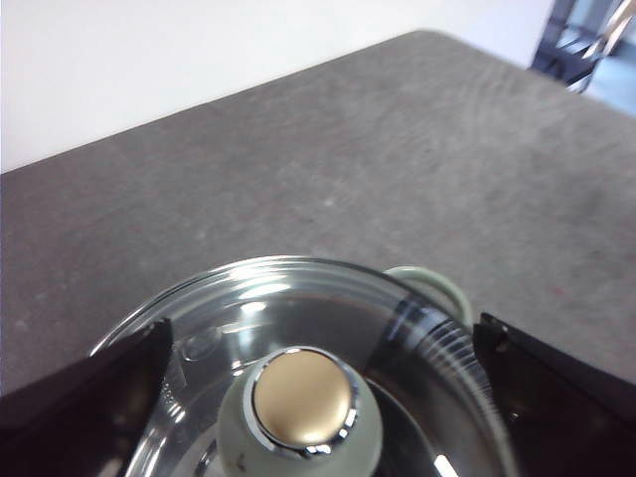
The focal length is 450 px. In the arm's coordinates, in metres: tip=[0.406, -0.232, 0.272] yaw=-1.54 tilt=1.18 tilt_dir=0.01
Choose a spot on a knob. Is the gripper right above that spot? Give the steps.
Knob: pixel (303, 402)
Where the gripper would land: (318, 422)
Error right in the picture ≈ -0.006 m
Error up in the picture ≈ 0.008 m
Picture right, in the arm's axes = (cos(yaw), sin(yaw)) = (cos(-1.54), sin(-1.54)) = (0.031, -1.000)
Picture up, in the arm's axes = (-sin(yaw), cos(yaw)) = (1.000, 0.031)
Move = error right × picture right + error up × picture up = -0.006 × (0.031, -1.000) + 0.008 × (1.000, 0.031) = (0.008, 0.006) m
Goal = tip + move = (0.406, -0.232) + (0.008, 0.006) = (0.414, -0.226) m
Distance to move = √(0.008² + 0.006²) = 0.010 m
Lined up (within 0.02 m)? 0.010 < 0.02, so yes
